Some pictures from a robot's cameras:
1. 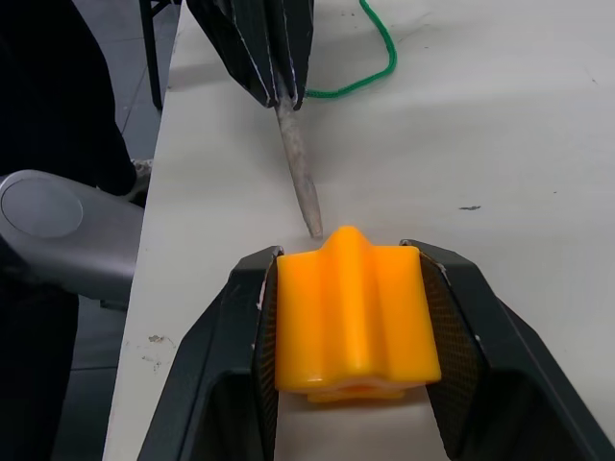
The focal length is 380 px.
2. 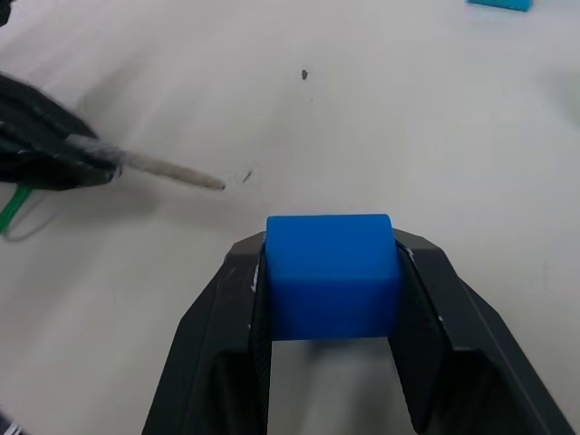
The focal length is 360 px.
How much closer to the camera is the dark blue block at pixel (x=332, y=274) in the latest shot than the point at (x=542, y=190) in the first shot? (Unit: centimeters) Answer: 3.8 cm
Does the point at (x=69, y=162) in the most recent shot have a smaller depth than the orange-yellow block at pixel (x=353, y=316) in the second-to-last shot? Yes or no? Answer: No
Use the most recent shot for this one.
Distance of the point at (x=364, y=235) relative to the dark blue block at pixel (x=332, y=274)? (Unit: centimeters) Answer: 1.2 cm
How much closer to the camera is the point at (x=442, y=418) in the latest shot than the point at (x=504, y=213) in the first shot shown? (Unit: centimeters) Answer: 4.3 cm
